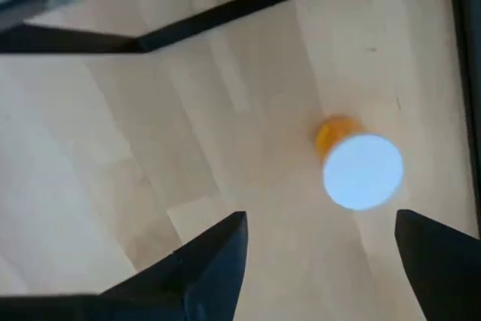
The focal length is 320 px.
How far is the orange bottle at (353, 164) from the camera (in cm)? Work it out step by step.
Actual size ≈ 4.2 cm
Endpoints: (332, 199), (372, 133)
Size in pixels = sqrt((372 - 332)^2 + (199 - 133)^2) = 77 px
Distance from the camera = focal length * actual size / size in pixels = 320 * 4.2 / 77 = 17.5 cm
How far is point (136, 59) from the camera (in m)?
0.20
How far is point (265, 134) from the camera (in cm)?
22.2
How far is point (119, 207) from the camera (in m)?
0.24
